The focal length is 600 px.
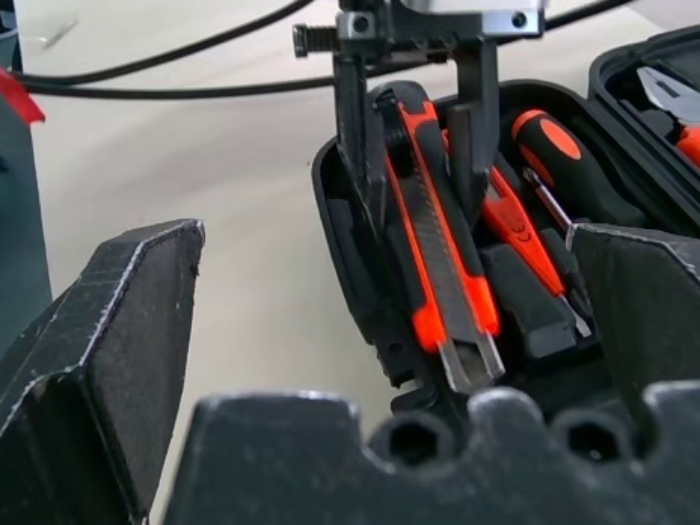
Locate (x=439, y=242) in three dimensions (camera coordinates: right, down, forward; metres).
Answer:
(0.034, -0.008, 0.222)

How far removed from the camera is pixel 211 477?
47 millimetres

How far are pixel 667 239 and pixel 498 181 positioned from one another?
0.630ft

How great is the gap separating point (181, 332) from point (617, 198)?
0.712 feet

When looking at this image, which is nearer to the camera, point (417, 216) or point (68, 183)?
point (417, 216)

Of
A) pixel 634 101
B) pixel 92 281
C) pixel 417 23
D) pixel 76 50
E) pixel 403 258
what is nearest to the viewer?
pixel 92 281

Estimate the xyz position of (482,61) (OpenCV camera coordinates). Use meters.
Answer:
(0.048, -0.073, 0.212)

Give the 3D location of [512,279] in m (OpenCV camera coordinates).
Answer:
(0.063, 0.006, 0.231)

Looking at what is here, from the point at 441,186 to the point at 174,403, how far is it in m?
0.171

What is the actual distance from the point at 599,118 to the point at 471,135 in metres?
0.088

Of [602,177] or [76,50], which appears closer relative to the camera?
[602,177]

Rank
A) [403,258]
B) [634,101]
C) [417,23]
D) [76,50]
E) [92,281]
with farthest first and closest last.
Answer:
[76,50], [634,101], [403,258], [417,23], [92,281]

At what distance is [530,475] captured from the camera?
0.047 metres

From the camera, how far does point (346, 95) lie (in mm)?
217

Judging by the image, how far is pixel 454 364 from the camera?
19.6 centimetres

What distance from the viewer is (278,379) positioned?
0.242 metres

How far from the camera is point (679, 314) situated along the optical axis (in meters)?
0.072

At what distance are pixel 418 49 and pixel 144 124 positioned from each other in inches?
8.42

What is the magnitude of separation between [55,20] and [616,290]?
0.501 metres

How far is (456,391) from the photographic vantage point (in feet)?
0.642

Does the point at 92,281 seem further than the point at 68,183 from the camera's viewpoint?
No

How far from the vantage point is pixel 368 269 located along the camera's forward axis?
0.775ft

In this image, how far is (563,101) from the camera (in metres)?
0.294
